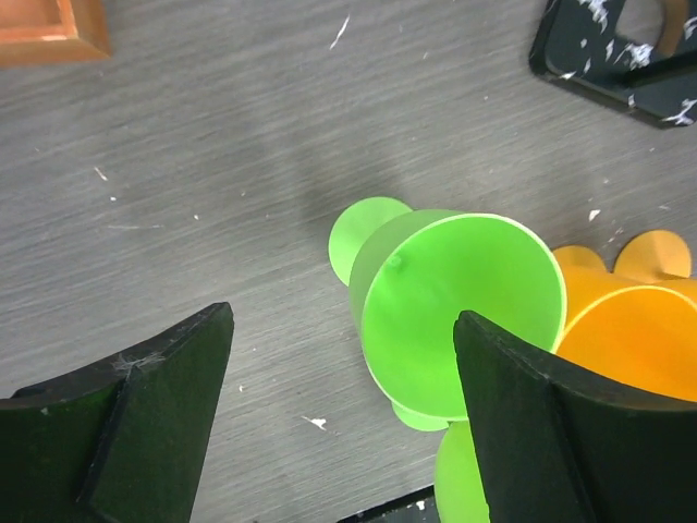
Relative to the camera, the spot at 106,31 sits at a depth of 26.5 centimeters.
The distance separating the spot at 44,374 and the spot at 267,55 is roughly 27.8 centimeters.
In this image, the depth of the spot at 364,208 is roughly 31.4 centimeters.
Judging by eye, the spot at 77,373 is 8.2 centimeters from the camera.
The picture puts the spot at 674,303 at a depth of 18.1 centimeters.
Judging by eye, the spot at 44,374 is 30.9 centimeters from the camera.
In this image, the depth of the spot at 513,208 is roughly 33.2 centimeters.
Looking through the camera, the spot at 267,55 is about 28.3 centimeters away.
